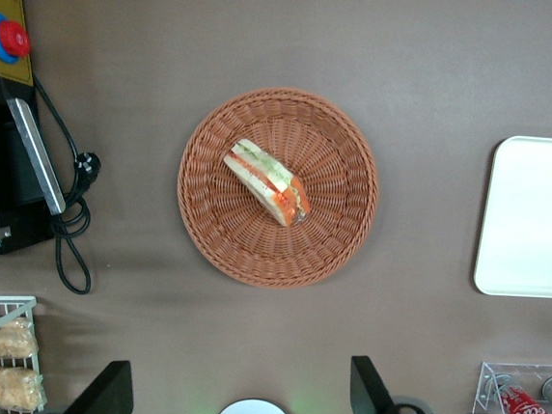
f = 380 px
- With fingers that open to 40 centimetres, is the basket at pixel <341, 232> narrow enough for the gripper to close around it? Reply YES or NO.
- YES.
- For the sandwich at pixel <267, 182> to reach the location of the basket at pixel <341, 232>, what distances along the camera's left/right, up/down and forward/back are needed?
- 10.8 centimetres to the right, 6.2 centimetres down and 10.4 centimetres forward.
